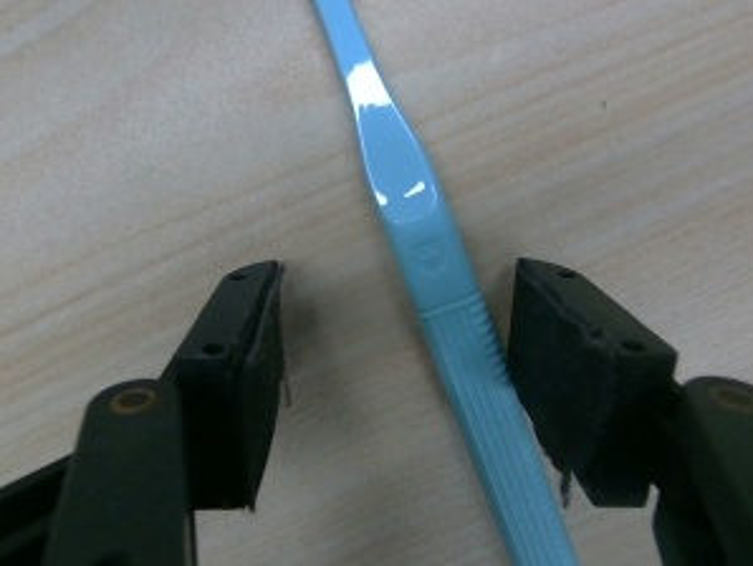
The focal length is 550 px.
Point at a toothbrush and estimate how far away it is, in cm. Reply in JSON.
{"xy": [410, 203], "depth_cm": 10.2}
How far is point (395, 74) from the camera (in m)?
0.102
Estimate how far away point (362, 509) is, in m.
0.118
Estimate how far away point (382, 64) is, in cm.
10.2
